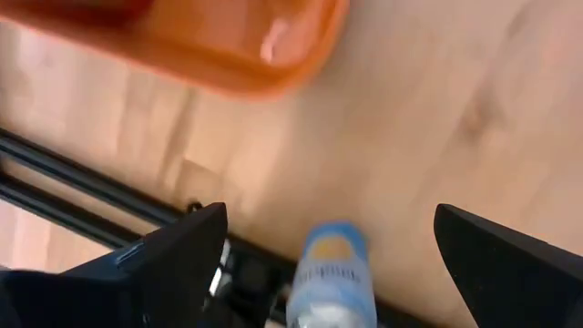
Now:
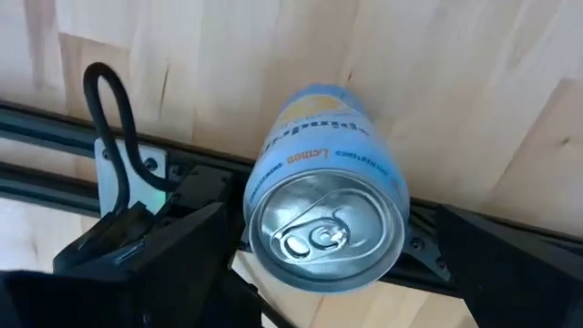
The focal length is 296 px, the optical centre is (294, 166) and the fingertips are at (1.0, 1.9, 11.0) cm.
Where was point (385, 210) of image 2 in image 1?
out of view
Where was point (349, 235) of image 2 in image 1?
out of view
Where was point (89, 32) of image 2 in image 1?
[201, 160]
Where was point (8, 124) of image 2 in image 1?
[132, 205]
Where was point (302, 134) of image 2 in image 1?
[327, 280]
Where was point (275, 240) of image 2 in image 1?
out of view
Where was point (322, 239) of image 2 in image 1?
out of view
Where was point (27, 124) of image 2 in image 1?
[145, 208]
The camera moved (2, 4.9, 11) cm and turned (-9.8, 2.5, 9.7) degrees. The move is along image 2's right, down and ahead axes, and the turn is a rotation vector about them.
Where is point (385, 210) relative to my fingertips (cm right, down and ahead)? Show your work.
In image 1: out of view, so can't triangulate
Estimated depth ≈ 9.7 cm
Right of the camera = (x − centre x) × depth ÷ focal length = (385 − 294) × 9.7 ÷ 296 = 3.0 cm
Down from the camera = (y − centre y) × depth ÷ focal length = (210 − 166) × 9.7 ÷ 296 = 1.4 cm
From the fingertips = (right, down, depth) − fingertips = (3.0, 1.4, 9.7) − (1.0, 1.9, 11.0) = (2.0, -0.5, -1.3) cm
Between the fingers? maybe
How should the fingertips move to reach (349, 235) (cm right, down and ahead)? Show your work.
In image 1: out of view, so can't triangulate
Estimated depth ≈ 10.0 cm
Right of the camera = (x − centre x) × depth ÷ focal length = (349 − 294) × 10.0 ÷ 296 = 1.9 cm
Down from the camera = (y − centre y) × depth ÷ focal length = (235 − 166) × 10.0 ÷ 296 = 2.3 cm
From the fingertips = (right, down, depth) − fingertips = (1.9, 2.3, 10.0) − (1.0, 1.9, 11.0) = (0.9, 0.4, -1.0) cm
Between the fingers? yes
